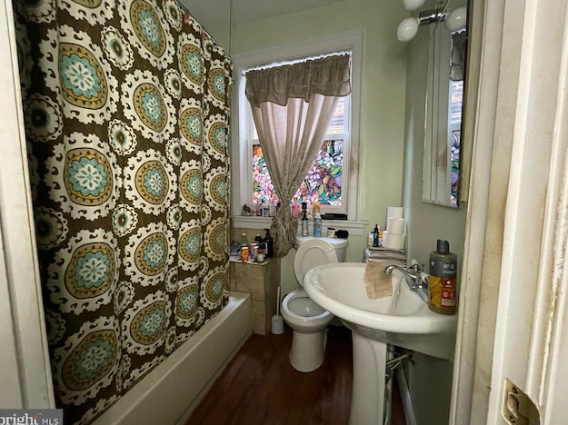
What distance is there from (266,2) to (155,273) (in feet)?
6.85

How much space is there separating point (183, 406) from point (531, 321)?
1.51m

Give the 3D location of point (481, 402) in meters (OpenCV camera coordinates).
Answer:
(0.27, 0.26, 0.32)

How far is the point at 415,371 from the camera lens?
117 cm

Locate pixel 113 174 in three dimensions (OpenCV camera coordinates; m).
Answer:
(-0.67, -0.15, 0.91)

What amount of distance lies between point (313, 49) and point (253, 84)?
21.8 inches

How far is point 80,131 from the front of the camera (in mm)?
813

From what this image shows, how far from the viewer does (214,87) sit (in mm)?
1465

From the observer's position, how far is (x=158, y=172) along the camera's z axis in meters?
1.09

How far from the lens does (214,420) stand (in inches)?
48.4

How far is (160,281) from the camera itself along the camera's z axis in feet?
3.76

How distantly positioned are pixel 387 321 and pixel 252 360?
1333 millimetres

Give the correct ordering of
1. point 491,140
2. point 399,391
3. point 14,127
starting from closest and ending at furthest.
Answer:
point 491,140, point 14,127, point 399,391

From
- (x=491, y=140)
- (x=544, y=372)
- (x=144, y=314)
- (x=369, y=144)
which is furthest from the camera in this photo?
(x=369, y=144)

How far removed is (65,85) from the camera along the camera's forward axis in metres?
0.78

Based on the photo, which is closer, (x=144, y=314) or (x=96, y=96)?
(x=96, y=96)

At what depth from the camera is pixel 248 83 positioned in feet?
6.73

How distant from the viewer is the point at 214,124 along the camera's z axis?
4.83 ft

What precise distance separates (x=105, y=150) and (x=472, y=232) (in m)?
1.12

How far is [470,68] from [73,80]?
125 centimetres

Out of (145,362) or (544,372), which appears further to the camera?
(145,362)

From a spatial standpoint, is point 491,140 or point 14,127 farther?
point 14,127

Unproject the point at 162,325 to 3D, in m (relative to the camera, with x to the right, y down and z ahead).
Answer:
(-0.61, 0.57, 1.17)
